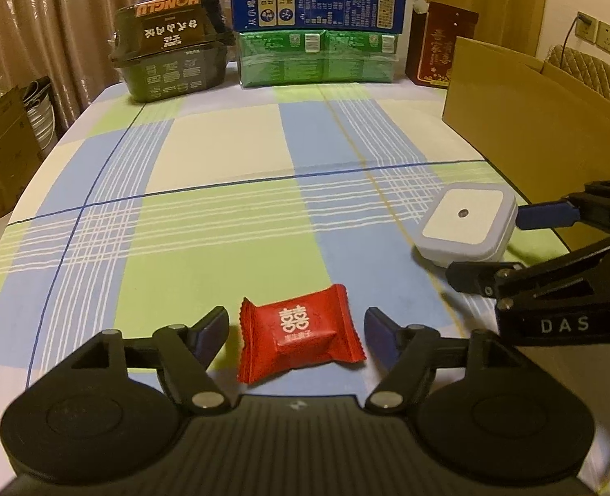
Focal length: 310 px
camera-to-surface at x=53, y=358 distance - 5.6 inches
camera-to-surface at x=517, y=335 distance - 3.8 inches
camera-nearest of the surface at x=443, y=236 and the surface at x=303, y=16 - the surface at x=443, y=236
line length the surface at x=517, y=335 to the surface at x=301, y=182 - 8.4 inches
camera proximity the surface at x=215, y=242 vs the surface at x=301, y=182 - the surface at x=215, y=242
